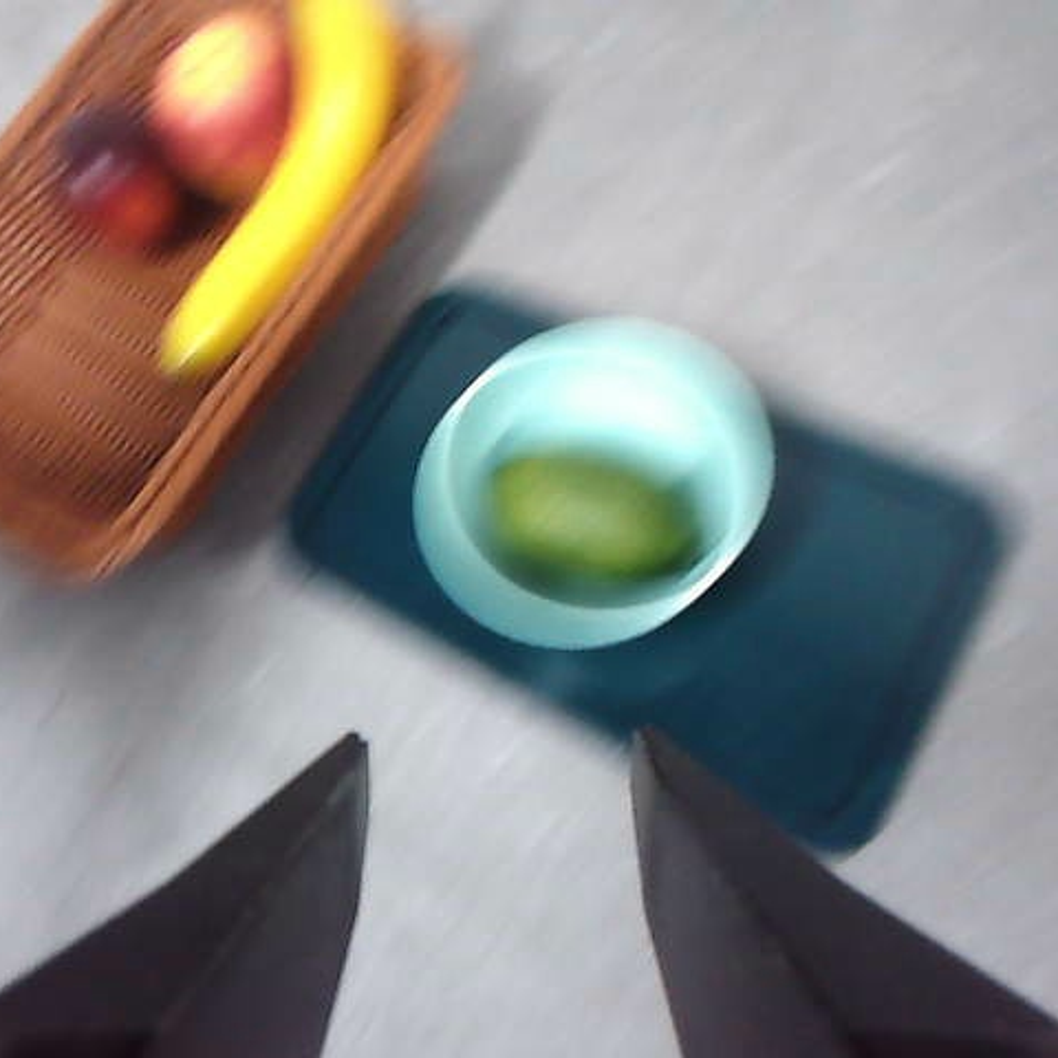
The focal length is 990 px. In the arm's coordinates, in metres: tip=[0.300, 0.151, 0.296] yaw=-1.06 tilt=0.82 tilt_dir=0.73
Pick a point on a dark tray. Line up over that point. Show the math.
Dark tray: at (799, 677)
Going straight down, the gripper lands at: (657, 908)
Offset right in the picture: about 0.058 m
Offset up in the picture: about 0.081 m
Picture right, in the arm's axes = (cos(yaw), sin(yaw)) = (cos(-1.06), sin(-1.06)) = (0.489, -0.872)
Picture up, in the arm's axes = (-sin(yaw), cos(yaw)) = (0.872, 0.489)
Move = offset right * picture right + offset up * picture up = 0.058 * (0.489, -0.872) + 0.081 * (0.872, 0.489) = (0.099, -0.011) m
New position = tip + move = (0.300, 0.151) + (0.099, -0.011) = (0.399, 0.140) m
Distance to move = sqrt(0.099^2 + (-0.011)^2) = 0.100 m
Lined up before the move (within 0.02 m)? 0.100 >= 0.02, so no
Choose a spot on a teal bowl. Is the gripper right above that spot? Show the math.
Teal bowl: at (642, 395)
Going straight down, the gripper lands at: (657, 908)
Offset right in the picture: about 0.009 m
Offset up in the picture: about 0.184 m
Picture right, in the arm's axes = (cos(yaw), sin(yaw)) = (cos(-1.06), sin(-1.06)) = (0.489, -0.872)
Picture up, in the arm's axes = (-sin(yaw), cos(yaw)) = (0.872, 0.489)
Move = offset right * picture right + offset up * picture up = 0.009 * (0.489, -0.872) + 0.184 * (0.872, 0.489) = (0.165, 0.082) m
New position = tip + move = (0.300, 0.151) + (0.165, 0.082) = (0.465, 0.233) m
Distance to move = sqrt(0.165^2 + 0.082^2) = 0.184 m
Lined up (within 0.02 m)? 0.184 >= 0.02, so no
